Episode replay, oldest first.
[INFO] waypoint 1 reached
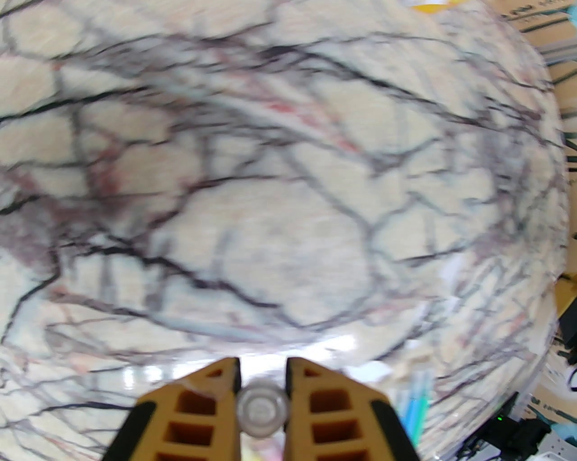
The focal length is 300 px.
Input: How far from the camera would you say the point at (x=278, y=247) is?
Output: 17.7 cm
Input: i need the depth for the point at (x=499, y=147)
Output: 24.1 cm
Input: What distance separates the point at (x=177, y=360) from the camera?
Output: 16.5 cm
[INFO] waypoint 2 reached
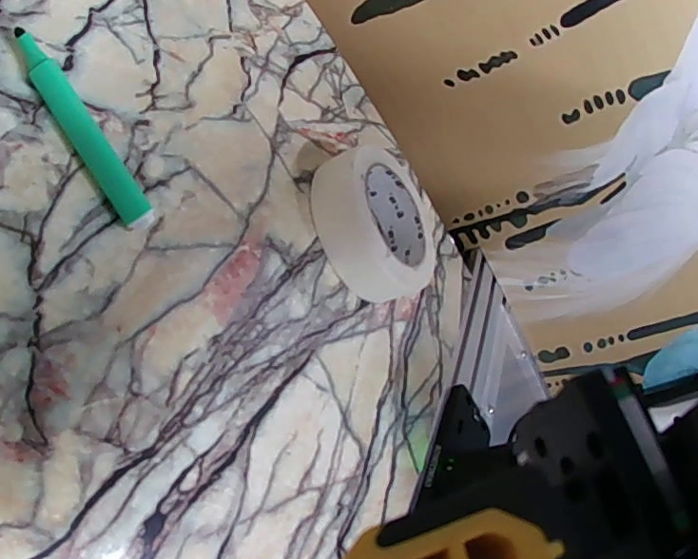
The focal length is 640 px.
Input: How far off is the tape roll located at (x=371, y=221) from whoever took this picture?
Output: 43.3 cm
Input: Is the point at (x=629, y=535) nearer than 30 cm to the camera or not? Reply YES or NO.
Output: YES
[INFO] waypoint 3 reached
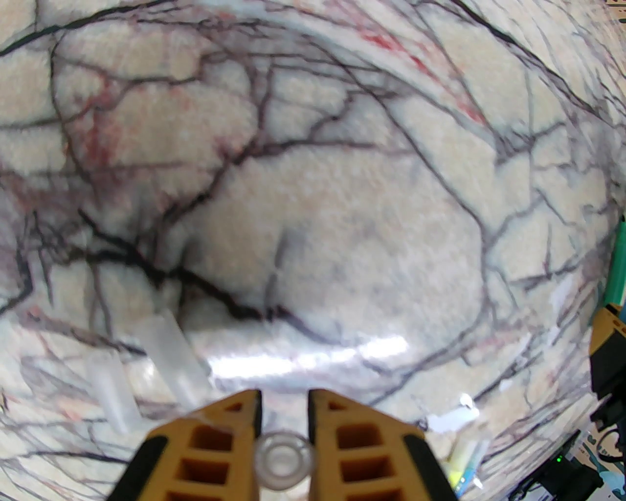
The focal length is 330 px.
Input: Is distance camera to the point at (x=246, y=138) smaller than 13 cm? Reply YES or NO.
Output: YES
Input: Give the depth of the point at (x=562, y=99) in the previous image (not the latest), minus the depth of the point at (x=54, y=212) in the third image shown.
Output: 50.7 cm
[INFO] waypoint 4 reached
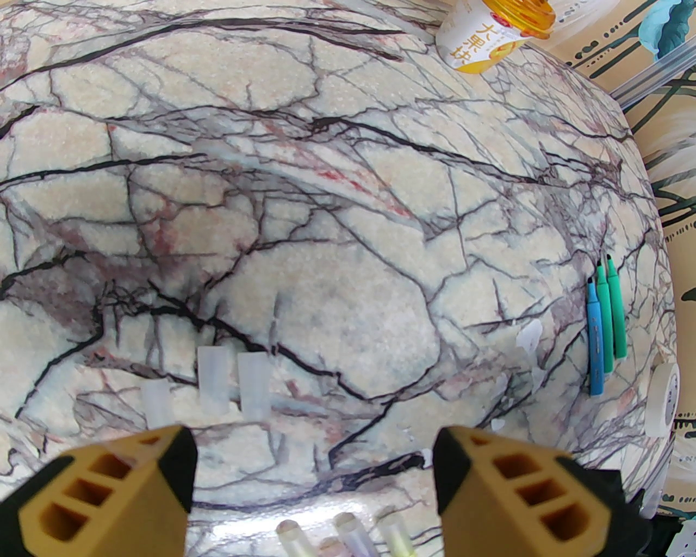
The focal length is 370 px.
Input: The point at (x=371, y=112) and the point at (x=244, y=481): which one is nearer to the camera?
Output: the point at (x=244, y=481)
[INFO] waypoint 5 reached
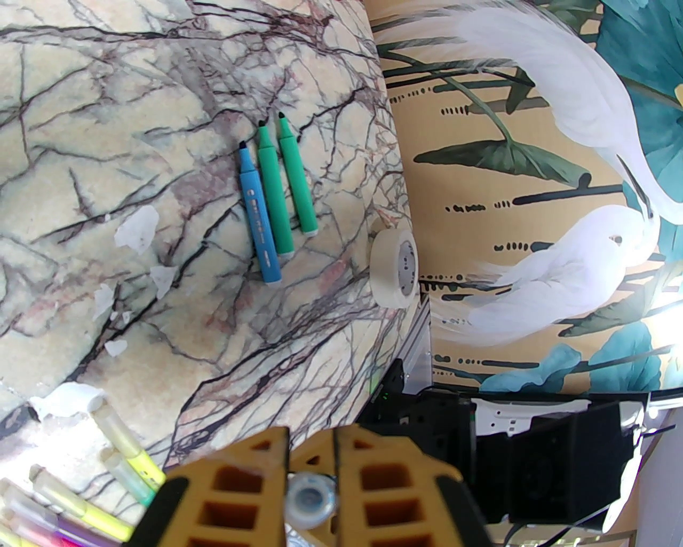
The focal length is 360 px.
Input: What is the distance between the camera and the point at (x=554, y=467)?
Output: 7.9 cm
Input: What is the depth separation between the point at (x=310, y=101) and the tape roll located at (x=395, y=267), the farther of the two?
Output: 10.6 cm
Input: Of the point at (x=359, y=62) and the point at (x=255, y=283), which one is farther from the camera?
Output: the point at (x=359, y=62)
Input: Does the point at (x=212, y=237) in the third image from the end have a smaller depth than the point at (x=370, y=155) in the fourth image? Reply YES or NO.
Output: YES
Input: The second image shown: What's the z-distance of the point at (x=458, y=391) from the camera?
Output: 54.2 cm
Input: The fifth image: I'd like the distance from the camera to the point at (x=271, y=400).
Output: 31.1 cm
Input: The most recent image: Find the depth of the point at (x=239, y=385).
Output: 27.6 cm
